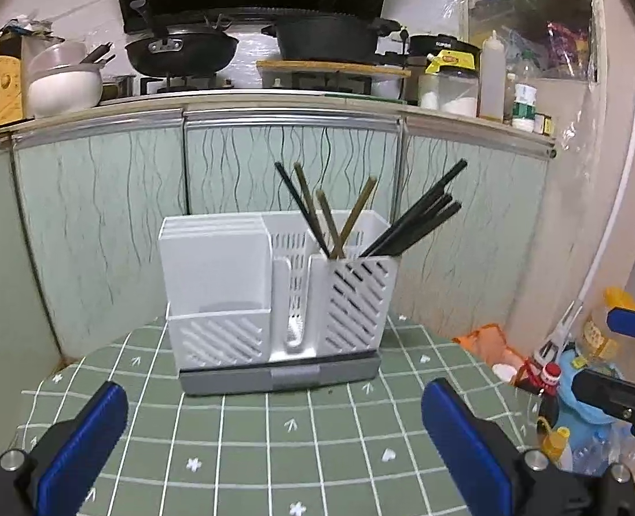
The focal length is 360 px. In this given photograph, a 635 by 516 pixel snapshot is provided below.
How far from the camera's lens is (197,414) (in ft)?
1.11

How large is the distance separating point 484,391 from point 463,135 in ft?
1.81

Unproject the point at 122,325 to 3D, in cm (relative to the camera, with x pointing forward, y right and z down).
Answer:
(81.6, -50.6, 17.1)

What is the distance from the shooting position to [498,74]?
737 millimetres

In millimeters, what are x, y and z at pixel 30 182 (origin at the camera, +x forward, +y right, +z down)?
(627, -666, -200)

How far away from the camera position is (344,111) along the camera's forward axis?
2.243 feet

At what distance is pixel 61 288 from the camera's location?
29.53 inches

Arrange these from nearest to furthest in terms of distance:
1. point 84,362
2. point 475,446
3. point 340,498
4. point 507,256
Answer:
point 475,446, point 340,498, point 84,362, point 507,256

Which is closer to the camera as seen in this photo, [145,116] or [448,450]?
[448,450]

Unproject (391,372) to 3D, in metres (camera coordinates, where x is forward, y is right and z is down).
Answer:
(0.437, 0.099, 0.146)

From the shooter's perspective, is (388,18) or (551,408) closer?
(551,408)

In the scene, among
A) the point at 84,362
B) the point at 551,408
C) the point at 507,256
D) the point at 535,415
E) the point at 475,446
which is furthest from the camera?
the point at 507,256

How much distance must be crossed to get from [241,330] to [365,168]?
503 millimetres

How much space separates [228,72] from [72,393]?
114.7 cm

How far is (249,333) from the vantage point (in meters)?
0.35

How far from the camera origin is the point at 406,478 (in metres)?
0.29

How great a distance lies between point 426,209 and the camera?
1.080 feet

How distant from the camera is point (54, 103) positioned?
0.57m

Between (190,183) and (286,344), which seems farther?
(190,183)

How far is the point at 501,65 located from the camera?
72.4 cm

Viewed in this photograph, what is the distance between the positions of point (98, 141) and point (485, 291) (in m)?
1.02

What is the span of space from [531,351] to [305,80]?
99.3 cm

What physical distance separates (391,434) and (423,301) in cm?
57.3
